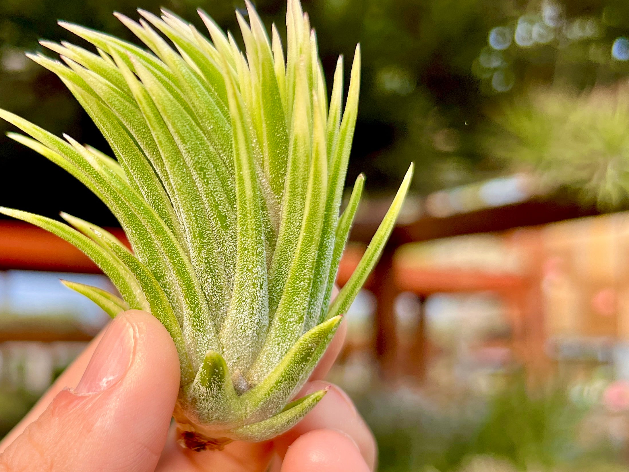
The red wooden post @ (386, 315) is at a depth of 2.3 m.
